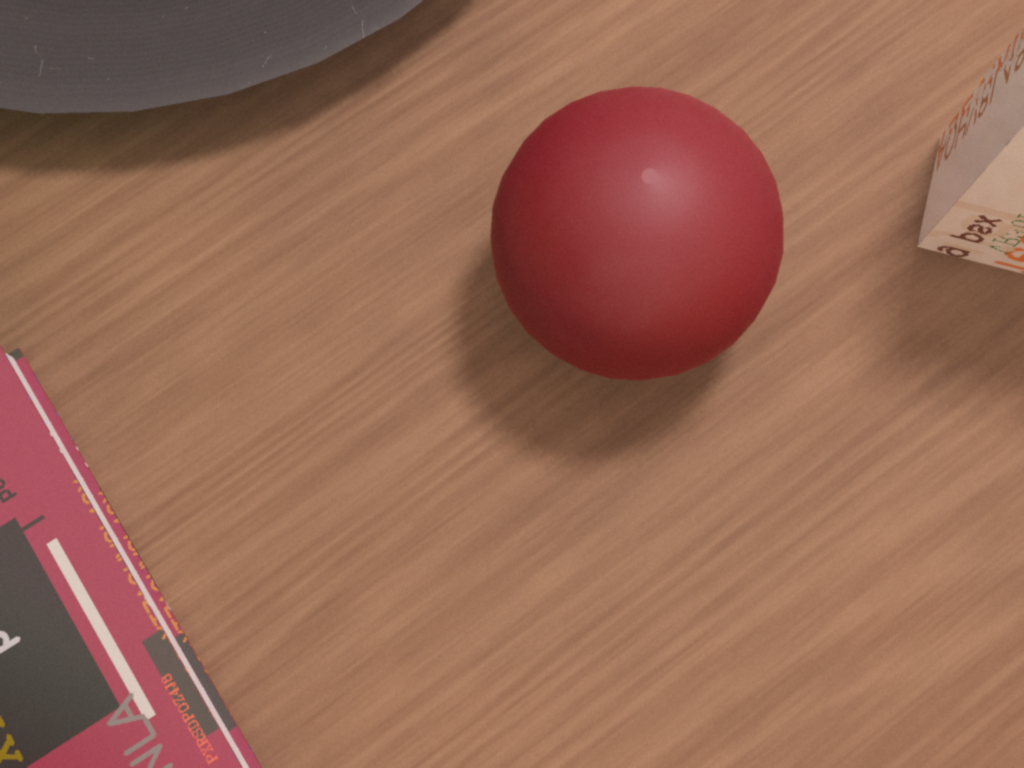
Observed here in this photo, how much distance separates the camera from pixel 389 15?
0.864 ft

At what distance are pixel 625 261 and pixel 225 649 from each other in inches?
4.49

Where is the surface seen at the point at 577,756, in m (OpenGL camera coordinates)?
(0.013, -0.074, -0.245)

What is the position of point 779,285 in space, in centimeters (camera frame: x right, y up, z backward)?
(5.8, 2.1, -26.9)

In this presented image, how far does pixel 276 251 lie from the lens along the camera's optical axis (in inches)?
10.69

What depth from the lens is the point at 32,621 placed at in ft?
0.777

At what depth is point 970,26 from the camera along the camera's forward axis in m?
0.283

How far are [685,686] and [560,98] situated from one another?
131mm

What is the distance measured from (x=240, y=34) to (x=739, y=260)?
122mm

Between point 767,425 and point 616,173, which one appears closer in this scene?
point 616,173

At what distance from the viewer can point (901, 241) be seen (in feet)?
0.888

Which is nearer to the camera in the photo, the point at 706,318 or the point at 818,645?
the point at 706,318

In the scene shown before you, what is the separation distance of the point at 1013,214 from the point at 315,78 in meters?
0.153

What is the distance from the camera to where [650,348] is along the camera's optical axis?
224mm

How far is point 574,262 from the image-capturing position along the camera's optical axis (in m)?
0.217

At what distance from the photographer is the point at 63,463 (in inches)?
9.61
